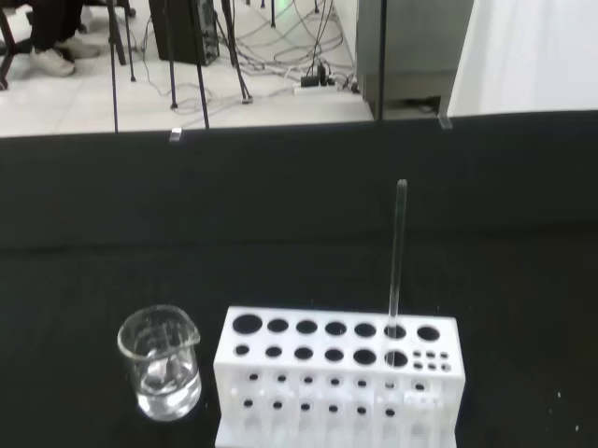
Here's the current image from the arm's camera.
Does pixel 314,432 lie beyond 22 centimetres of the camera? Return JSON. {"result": true}
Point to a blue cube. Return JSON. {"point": null}
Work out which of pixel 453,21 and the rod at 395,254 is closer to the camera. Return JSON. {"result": "rod at 395,254"}
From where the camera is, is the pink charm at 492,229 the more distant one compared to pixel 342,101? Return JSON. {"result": null}
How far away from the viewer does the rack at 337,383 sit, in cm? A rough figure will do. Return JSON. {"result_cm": 53}
